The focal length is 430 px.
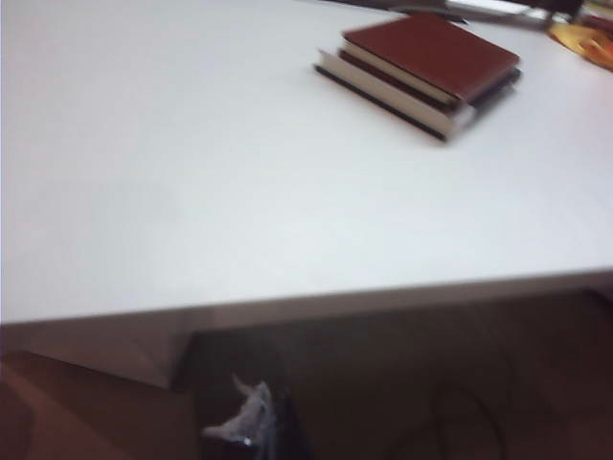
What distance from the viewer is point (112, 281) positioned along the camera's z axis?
0.779ft

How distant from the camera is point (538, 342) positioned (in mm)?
1290

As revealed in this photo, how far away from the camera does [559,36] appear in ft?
2.857

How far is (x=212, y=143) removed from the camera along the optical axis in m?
0.350

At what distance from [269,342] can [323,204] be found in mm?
824

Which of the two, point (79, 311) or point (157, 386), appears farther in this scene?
point (157, 386)

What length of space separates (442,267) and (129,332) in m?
0.204

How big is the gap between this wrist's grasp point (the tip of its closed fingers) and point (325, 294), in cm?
17.2

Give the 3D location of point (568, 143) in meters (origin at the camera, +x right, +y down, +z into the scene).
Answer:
(0.300, -0.104, 0.517)

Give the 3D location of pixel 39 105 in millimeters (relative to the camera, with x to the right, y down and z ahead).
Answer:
(-210, -96, 333)

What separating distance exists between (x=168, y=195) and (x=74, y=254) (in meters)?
0.073

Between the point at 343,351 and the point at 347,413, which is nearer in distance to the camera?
the point at 347,413

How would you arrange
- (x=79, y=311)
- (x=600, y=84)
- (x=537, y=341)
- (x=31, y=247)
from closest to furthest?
1. (x=79, y=311)
2. (x=31, y=247)
3. (x=600, y=84)
4. (x=537, y=341)

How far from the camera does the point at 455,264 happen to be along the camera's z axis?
1.024 feet

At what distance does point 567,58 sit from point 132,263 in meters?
0.847

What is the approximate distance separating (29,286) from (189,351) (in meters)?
0.852

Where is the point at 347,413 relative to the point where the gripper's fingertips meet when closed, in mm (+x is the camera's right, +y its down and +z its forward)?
(84, 381, 909)

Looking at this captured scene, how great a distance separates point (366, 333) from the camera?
1.175m

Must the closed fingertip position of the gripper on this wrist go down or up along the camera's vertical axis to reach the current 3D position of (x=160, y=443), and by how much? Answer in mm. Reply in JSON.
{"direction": "down", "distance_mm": 387}

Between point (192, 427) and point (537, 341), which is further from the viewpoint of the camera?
point (537, 341)

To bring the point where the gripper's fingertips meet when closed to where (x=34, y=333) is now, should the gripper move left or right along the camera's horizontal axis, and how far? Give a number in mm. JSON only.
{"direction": "left", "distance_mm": 128}

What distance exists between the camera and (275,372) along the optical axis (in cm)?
103.6

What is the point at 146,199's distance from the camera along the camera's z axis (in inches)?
11.33

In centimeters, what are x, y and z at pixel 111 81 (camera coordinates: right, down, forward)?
(-17.6, -13.0, 38.0)

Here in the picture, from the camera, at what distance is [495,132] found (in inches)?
19.30

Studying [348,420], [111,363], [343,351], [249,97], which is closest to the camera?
[249,97]

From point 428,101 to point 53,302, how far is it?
37.3 centimetres
